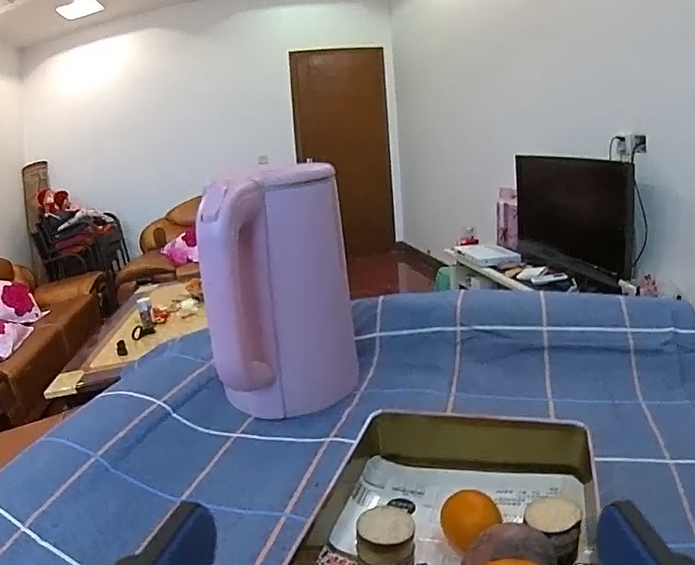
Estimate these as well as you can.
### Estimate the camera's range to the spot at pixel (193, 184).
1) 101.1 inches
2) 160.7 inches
2)

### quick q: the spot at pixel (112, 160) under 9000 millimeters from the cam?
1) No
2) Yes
2)

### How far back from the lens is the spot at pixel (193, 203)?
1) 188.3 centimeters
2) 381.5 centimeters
2)

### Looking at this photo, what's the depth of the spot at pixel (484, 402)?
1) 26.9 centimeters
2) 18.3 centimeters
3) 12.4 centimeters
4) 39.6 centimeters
4)

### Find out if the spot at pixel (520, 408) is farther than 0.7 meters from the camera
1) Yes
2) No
2)

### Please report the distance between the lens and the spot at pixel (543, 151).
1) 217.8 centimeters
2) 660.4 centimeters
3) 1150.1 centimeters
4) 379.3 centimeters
1)

